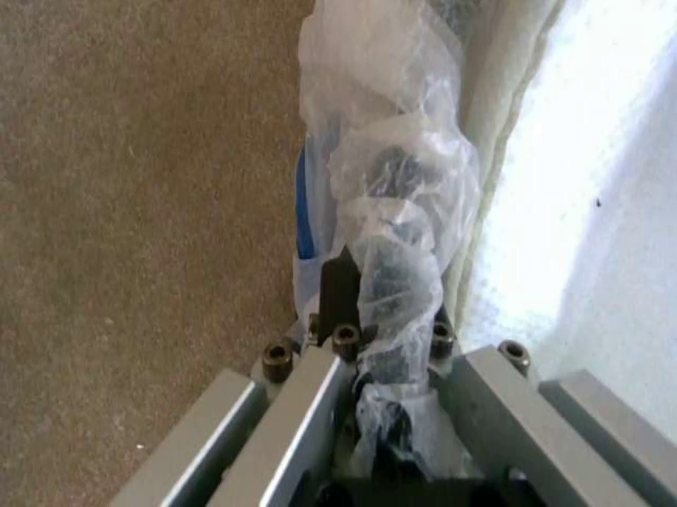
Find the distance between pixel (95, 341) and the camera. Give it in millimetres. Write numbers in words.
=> three hundred thirty-three millimetres
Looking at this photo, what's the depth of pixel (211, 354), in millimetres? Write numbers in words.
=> three hundred forty-nine millimetres
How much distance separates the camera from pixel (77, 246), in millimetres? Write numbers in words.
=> three hundred thirty-eight millimetres
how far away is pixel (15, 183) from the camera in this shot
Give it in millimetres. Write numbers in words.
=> three hundred thirty-five millimetres
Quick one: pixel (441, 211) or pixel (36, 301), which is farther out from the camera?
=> pixel (36, 301)
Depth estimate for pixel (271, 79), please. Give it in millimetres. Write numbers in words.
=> three hundred eighty-five millimetres
